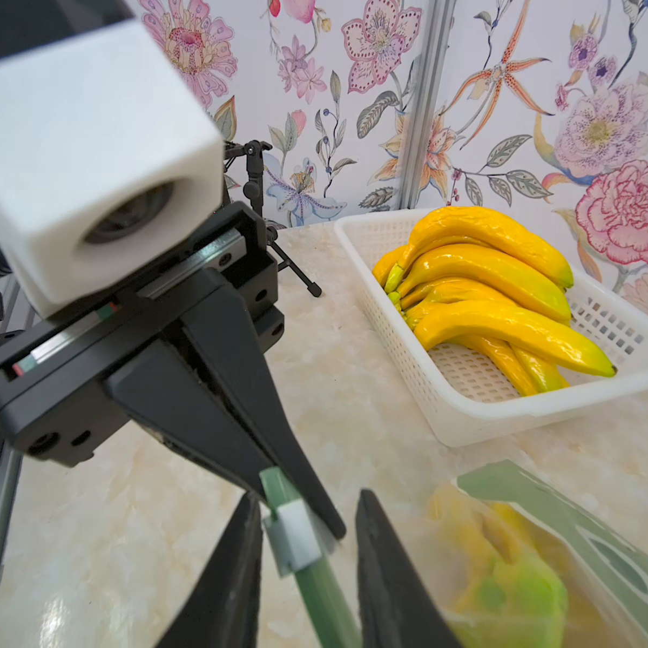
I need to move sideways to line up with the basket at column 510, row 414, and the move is 0.15m right.
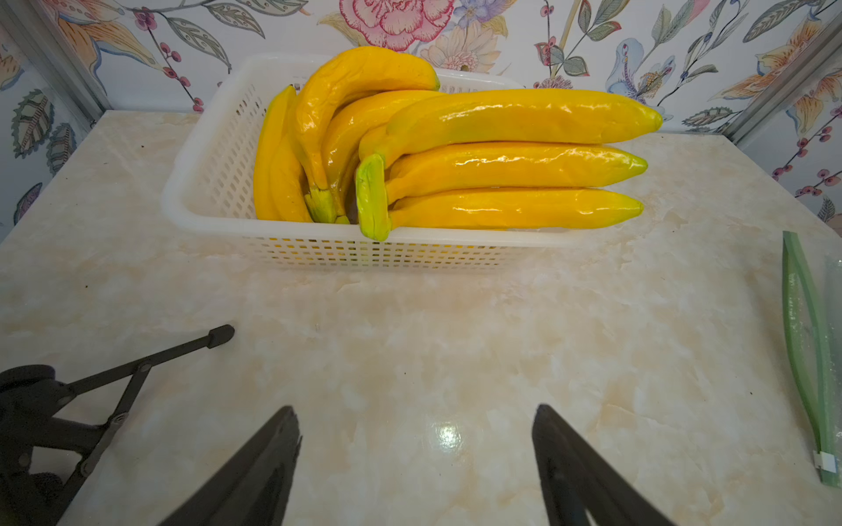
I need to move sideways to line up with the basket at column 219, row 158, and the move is 0.18m left.
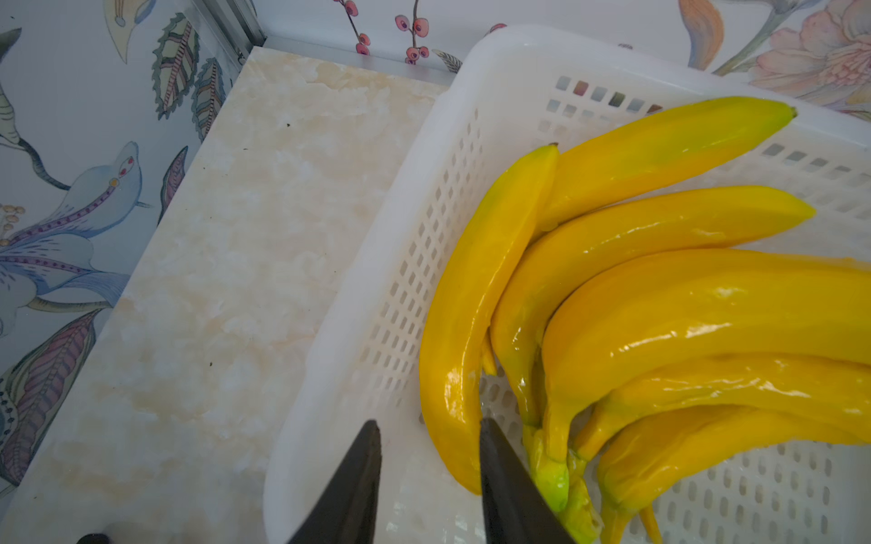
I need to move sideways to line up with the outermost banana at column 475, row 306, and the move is 0.02m right.
